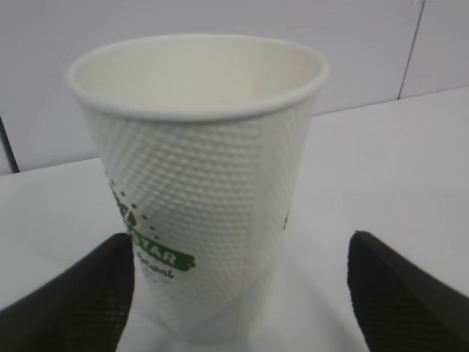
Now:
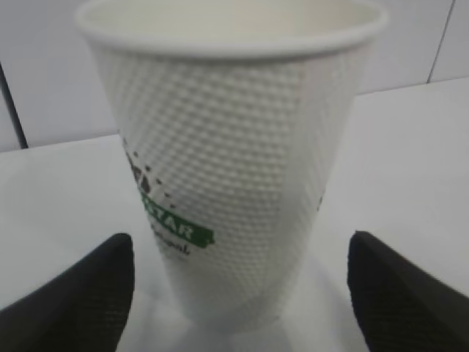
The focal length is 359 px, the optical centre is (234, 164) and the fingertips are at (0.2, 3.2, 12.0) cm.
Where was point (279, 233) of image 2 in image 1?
[252, 253]
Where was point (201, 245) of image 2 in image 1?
[183, 269]
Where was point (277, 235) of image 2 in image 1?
[250, 255]
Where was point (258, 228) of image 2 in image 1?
[232, 250]
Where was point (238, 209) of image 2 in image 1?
[214, 236]
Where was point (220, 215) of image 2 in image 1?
[200, 242]
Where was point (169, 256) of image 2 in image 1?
[155, 280]
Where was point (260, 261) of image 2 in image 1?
[236, 278]
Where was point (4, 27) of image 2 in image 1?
out of view
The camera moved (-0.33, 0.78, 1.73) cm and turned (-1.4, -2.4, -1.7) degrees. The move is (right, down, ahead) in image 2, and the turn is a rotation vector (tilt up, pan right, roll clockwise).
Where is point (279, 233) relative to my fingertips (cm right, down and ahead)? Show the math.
Same point in image 1: (252, 253)
Lens distortion: small
With the camera's turn undone = (252, 253) rotated by (1.4, 2.4, 1.7) degrees = (264, 245)
Shift in x = 264 - 279 = -15 px
Pixels from centre = 264 - 234 = 30 px
Depth = (focal length * move right - pixels from centre * move ahead) / shift = (359 * (-0.33) - 30 * 1.73) / (-15) = (-118.47 - 51.9) / (-15) = -170.37 / (-15) = 11.4 cm
Right of the camera = (x - centre x) * depth / focal length = (279 - 234) * 11.4 / 359 = 1.4 cm
Down from the camera = (y - centre y) * depth / focal length = (233 - 164) * 11.4 / 359 = 2.2 cm
Offset = (right, down, depth) - fingertips = (1.4, 2.2, 11.4) - (0.2, 3.2, 12.0) = (1.2, -1.0, -0.6) cm
Between the fingers? maybe
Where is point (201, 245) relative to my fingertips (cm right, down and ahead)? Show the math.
Same point in image 1: (183, 269)
Lens distortion: small, but the shift is too small to rely on once the turn is undone
Estimated depth: about 11.2 cm
Right of the camera = (x - centre x) * depth / focal length = (201 - 234) * 11.2 / 359 = -1.0 cm
Down from the camera = (y - centre y) * depth / focal length = (245 - 164) * 11.2 / 359 = 2.5 cm
Offset = (right, down, depth) - fingertips = (-1.0, 2.5, 11.2) - (0.2, 3.2, 12.0) = (-1.2, -0.7, -0.8) cm
Between the fingers? yes
